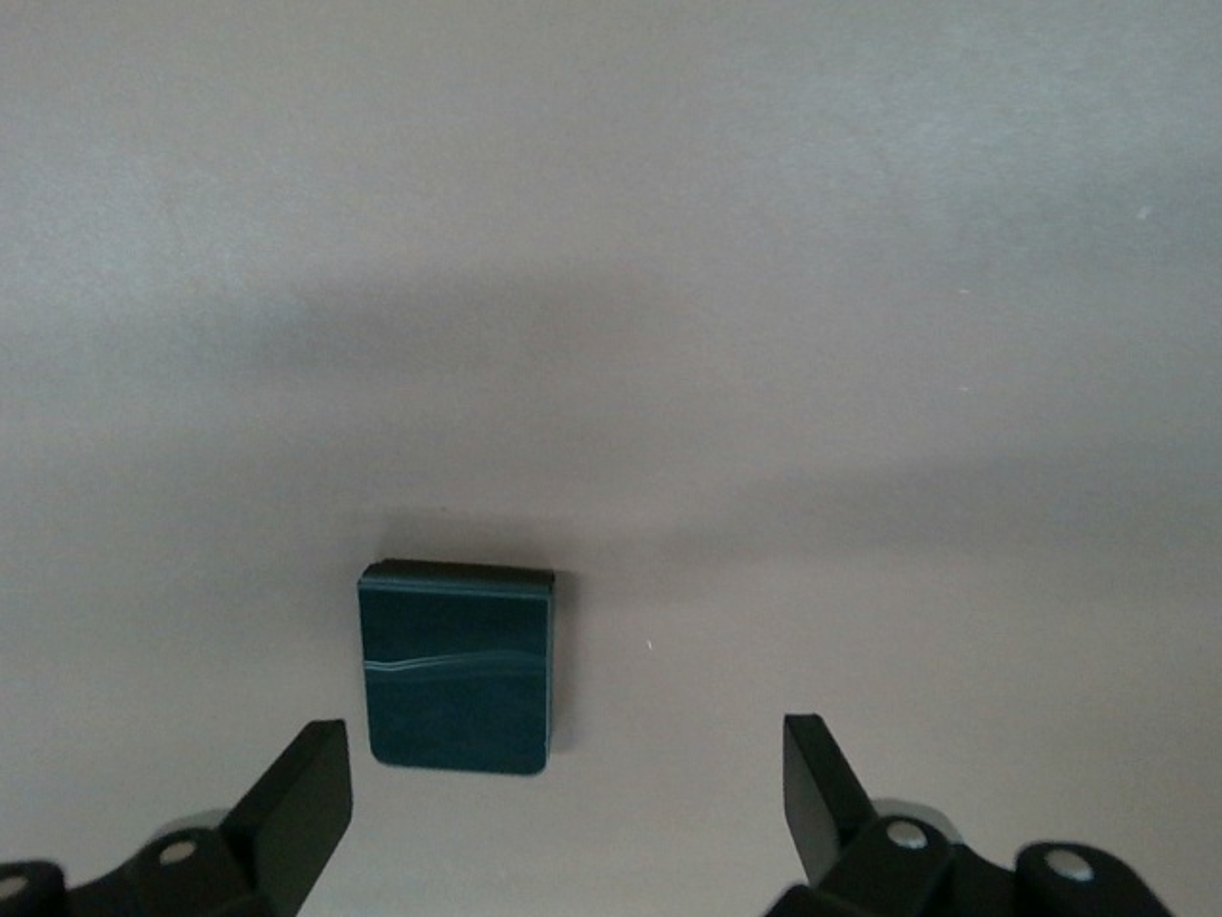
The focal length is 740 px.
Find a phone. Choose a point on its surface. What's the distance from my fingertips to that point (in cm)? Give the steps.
Where the fingertips would meet: at (566, 730), depth ≈ 16.4 cm
Phone: at (461, 669), depth ≈ 27.6 cm
Forward = object depth - fingertip depth = 27.6 - 16.4 = 11.2 cm
Right of the fingertips ≈ -4.7 cm
Down from the fingertips ≈ 1.8 cm
Straight-line distance = √(forward² + right² + down²) = √(11.2² + (-4.7)² + 1.8²) = 12.3 cm
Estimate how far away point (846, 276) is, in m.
0.243
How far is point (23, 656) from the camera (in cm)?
30.4
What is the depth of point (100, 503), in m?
0.281
